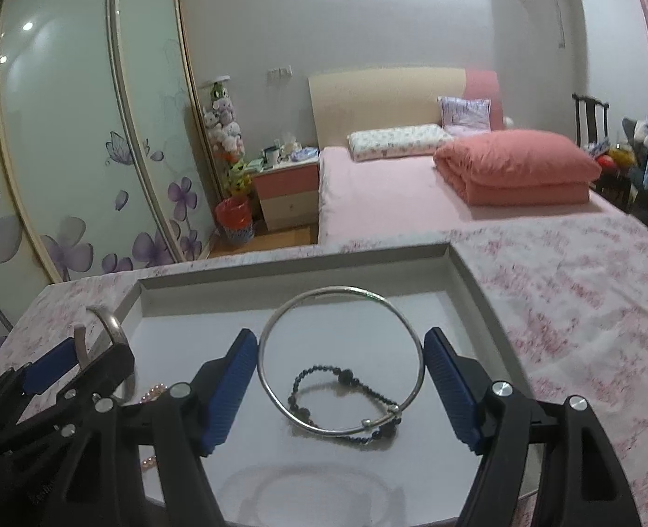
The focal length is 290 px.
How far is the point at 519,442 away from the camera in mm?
48

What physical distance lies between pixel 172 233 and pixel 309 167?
94.7 centimetres

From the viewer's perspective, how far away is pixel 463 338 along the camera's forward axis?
185 millimetres

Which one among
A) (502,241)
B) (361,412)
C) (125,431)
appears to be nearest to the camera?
(125,431)

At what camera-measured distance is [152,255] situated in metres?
1.354

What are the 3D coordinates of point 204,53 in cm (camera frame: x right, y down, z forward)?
(-93.9, -157.4, 159.6)

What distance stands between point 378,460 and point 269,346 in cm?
12.0

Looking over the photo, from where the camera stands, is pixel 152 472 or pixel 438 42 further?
pixel 438 42

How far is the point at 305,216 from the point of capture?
1.979 metres

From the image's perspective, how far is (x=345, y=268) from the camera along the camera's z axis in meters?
0.250

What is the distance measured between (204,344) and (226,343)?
0.87 inches

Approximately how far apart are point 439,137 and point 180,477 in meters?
1.856

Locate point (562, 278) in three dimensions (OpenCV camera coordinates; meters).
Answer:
(0.231, 0.016, 0.207)

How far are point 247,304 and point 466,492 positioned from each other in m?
0.228

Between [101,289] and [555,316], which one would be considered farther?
[101,289]

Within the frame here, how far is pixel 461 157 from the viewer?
39.56 inches

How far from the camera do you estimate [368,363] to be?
18.7 centimetres

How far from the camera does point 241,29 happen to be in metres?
1.512

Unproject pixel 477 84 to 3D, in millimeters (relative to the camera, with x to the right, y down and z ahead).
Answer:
(1141, -1360, 1621)

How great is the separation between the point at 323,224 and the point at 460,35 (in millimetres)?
1931

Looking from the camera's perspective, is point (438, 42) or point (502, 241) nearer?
point (502, 241)

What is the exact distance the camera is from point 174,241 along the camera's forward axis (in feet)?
4.957

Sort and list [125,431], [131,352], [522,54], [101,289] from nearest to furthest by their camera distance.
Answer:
[125,431] → [131,352] → [101,289] → [522,54]
